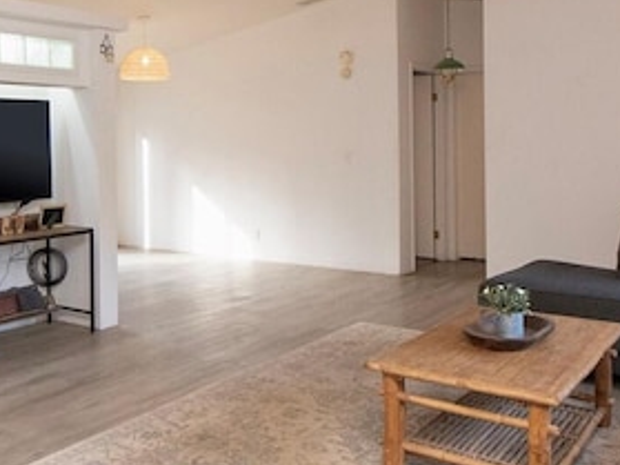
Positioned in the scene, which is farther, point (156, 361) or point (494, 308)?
point (156, 361)

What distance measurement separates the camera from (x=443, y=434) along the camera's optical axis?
3113 millimetres

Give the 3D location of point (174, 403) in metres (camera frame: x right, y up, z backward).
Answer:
(-0.67, -0.84, -3.80)

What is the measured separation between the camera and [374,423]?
3.47 metres

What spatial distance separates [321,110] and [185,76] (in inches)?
83.9

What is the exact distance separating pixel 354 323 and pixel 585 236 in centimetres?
215

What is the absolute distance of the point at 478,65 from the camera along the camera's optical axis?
7785mm

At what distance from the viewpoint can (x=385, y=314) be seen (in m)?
5.60

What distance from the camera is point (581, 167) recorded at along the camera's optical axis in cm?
595

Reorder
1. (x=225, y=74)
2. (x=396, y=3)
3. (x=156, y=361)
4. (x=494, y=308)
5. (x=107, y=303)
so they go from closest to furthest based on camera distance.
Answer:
(x=494, y=308)
(x=156, y=361)
(x=107, y=303)
(x=396, y=3)
(x=225, y=74)

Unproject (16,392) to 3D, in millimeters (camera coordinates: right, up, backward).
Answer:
(-1549, -826, -4048)

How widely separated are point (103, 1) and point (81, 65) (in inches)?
75.0

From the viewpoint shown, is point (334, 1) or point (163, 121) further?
point (163, 121)

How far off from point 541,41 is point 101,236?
3854 millimetres

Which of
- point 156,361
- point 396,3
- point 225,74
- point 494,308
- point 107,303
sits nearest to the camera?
point 494,308

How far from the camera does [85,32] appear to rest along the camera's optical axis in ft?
16.8

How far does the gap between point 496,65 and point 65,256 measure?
3818mm

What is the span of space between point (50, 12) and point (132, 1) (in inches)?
86.4

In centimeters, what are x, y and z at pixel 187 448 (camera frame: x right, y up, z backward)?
(-52, -90, -326)

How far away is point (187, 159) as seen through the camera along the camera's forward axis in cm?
897

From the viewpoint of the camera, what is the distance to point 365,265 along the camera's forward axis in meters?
7.49

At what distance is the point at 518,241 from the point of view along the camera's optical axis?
246 inches
